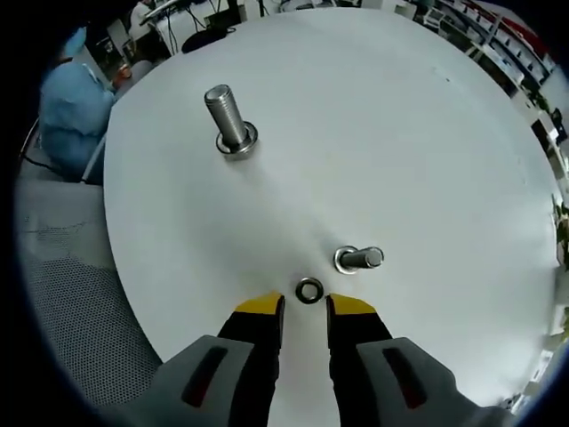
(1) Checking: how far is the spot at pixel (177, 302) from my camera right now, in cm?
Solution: 12.2cm
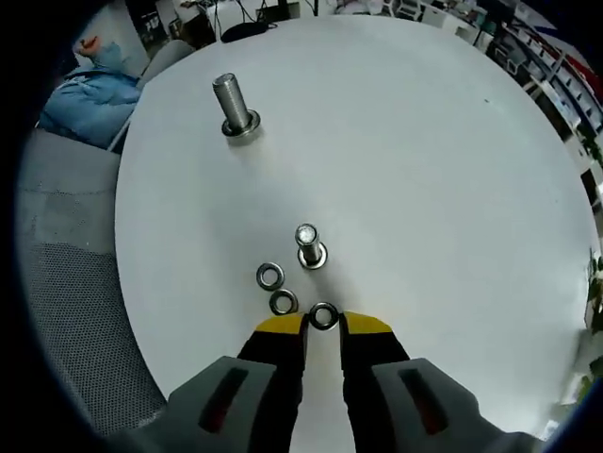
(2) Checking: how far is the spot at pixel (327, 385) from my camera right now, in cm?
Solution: 10.6cm
